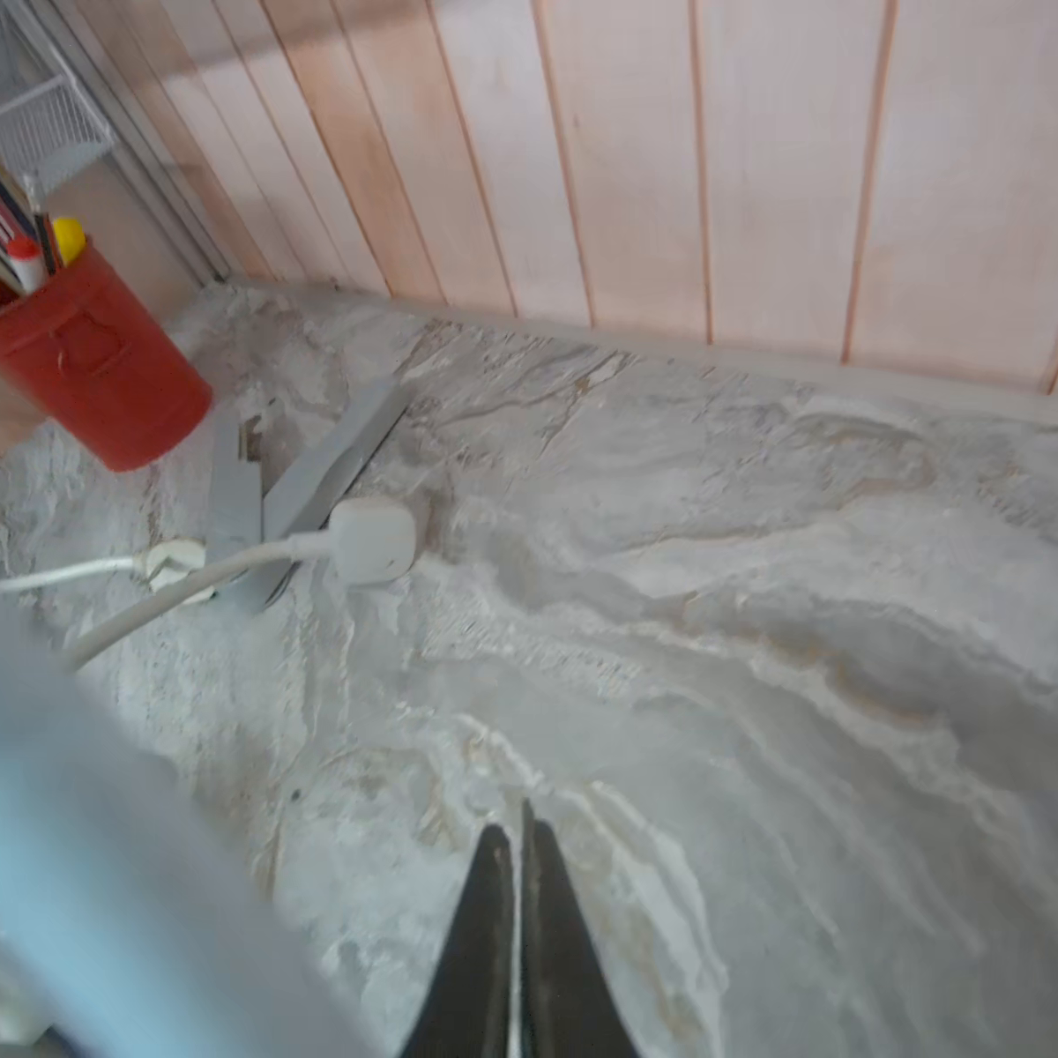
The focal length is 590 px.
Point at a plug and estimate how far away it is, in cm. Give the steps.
Pixel: (369, 531)
Opposite edges: (328, 543), (417, 537)
Size in pixels = sqrt((417 - 328)**2 + (543 - 537)**2) = 89 px
Physical size ~ 3.8 cm
Depth = focal length * physical size / size in pixels = 590 * 3.8 / 89 = 25.2 cm
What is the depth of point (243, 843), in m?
0.217
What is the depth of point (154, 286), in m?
0.588
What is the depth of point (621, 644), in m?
0.214
